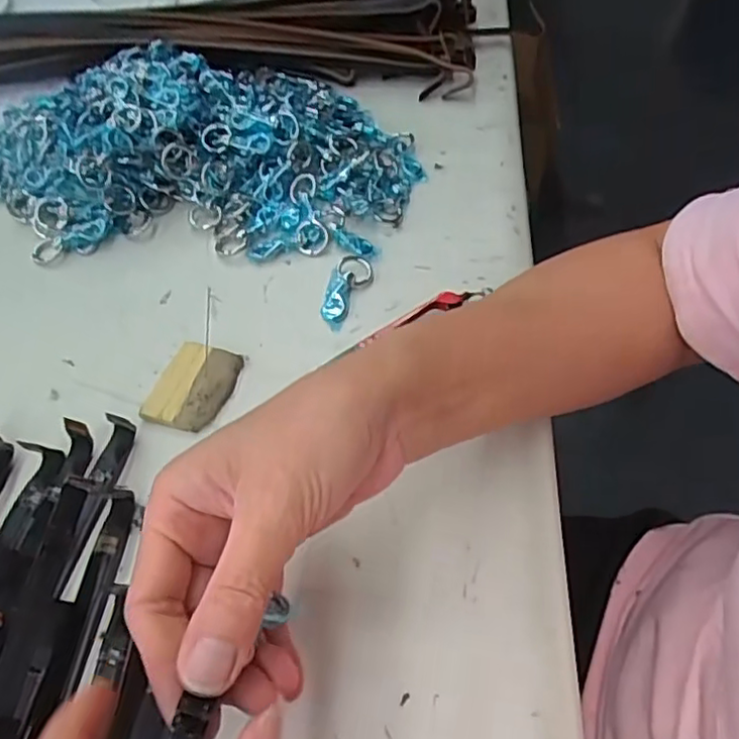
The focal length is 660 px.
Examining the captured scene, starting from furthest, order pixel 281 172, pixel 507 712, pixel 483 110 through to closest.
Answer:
pixel 483 110 > pixel 281 172 > pixel 507 712

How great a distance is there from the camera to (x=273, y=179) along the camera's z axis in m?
0.459

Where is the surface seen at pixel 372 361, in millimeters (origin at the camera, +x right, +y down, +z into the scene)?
(1, -3, 254)

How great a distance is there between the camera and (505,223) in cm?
44.3

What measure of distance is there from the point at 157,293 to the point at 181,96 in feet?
0.494

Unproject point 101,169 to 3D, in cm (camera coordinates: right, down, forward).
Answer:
(-17.9, -13.4, 43.9)

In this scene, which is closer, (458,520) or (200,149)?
(458,520)

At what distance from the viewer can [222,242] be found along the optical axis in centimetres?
43.9

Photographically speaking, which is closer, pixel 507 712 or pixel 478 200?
pixel 507 712

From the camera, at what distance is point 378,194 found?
1.506 feet

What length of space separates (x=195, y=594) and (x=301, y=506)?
0.195ft

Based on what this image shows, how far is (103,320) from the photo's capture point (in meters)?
0.405

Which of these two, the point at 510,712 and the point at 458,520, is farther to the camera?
the point at 458,520

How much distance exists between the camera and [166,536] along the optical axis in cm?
22.9

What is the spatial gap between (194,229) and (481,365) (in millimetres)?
251

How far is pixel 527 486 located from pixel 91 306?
284 millimetres

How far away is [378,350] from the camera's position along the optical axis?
0.257 m

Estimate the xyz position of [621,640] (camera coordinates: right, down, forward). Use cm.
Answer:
(15.8, 17.0, 41.2)

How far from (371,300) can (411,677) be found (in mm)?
217

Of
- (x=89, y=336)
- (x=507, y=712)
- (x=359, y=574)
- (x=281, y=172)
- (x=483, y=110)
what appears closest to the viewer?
(x=507, y=712)

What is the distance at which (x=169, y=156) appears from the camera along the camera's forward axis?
44.8 cm

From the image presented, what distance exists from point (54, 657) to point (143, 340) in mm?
180

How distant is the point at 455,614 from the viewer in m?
0.289
